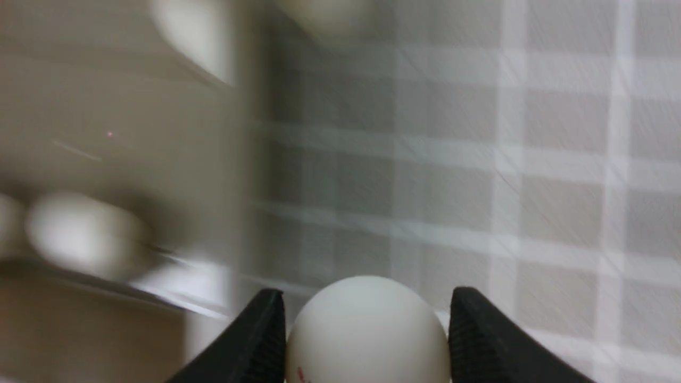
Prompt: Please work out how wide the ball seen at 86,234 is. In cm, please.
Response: My estimate is 4.3 cm.

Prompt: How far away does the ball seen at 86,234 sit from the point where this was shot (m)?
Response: It's about 0.257 m away.

